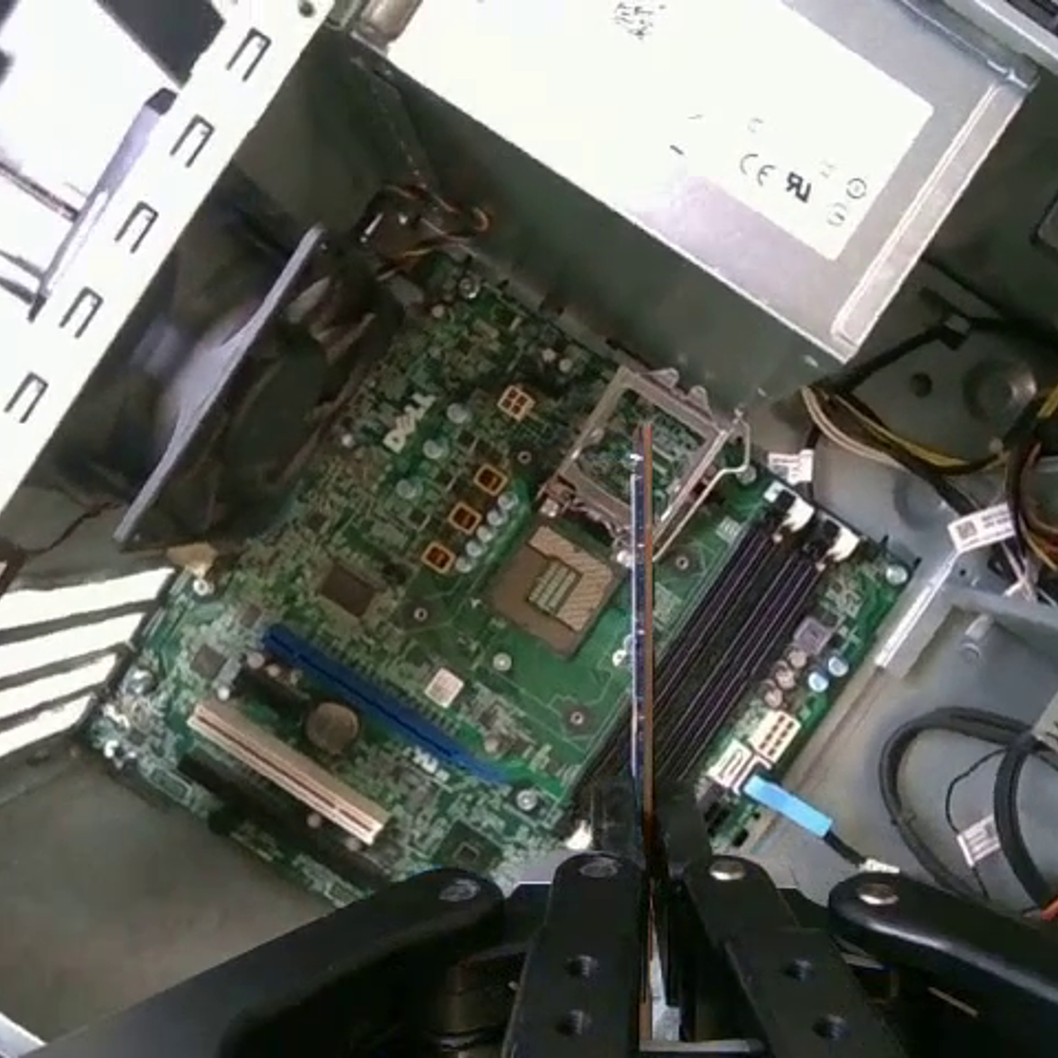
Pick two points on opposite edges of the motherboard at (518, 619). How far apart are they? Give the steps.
True span ≈ 24.9 cm
Edges: (334, 900), (677, 379)
Apparent span = √((677 - 334)² + (900 - 379)²) = 624 px
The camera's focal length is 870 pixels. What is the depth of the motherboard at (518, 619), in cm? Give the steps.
Depth = focal length · true span / apparent span = 870 · 24.9 / 624 = 34.7 cm
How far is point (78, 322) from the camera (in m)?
0.188
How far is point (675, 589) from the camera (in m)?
0.349
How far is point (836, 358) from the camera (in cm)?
20.5
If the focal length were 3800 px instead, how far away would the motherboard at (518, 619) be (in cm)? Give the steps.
Depth = focal length · true span / apparent span = 3800 · 24.9 / 624 = 151.6 cm
